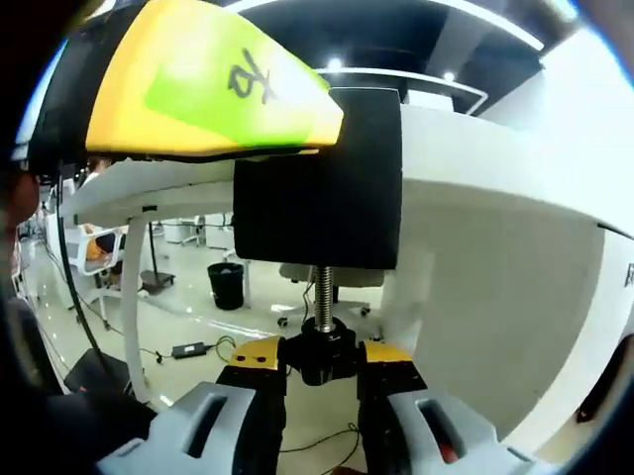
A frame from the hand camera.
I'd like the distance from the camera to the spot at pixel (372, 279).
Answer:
The camera is 36.1in from the spot at pixel (372, 279).
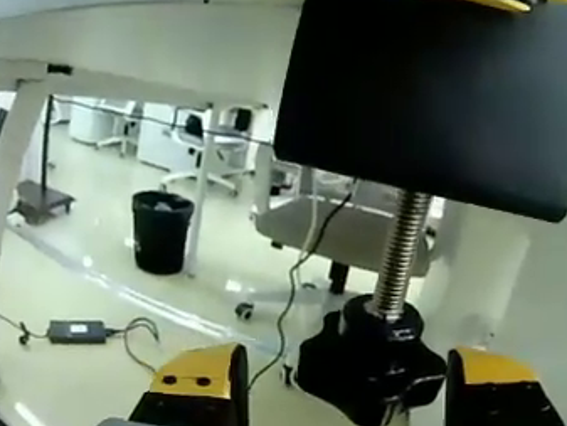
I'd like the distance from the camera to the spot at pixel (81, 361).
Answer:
The camera is 32.2in from the spot at pixel (81, 361).
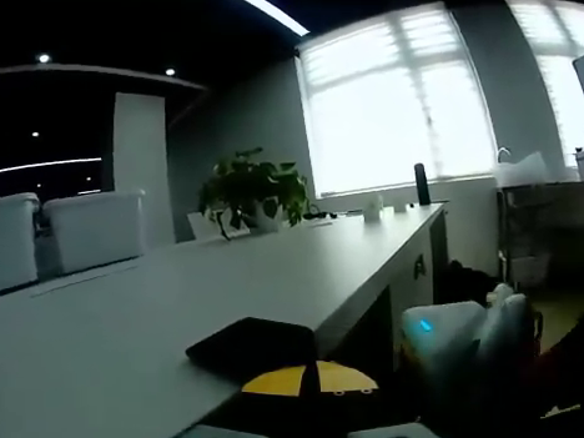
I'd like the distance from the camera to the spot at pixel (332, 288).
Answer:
The camera is 8.0in from the spot at pixel (332, 288).
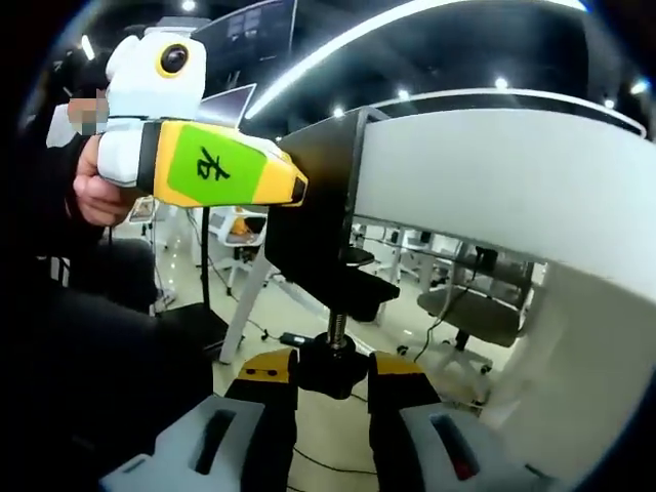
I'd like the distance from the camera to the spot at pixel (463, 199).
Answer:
The camera is 1.4in from the spot at pixel (463, 199).
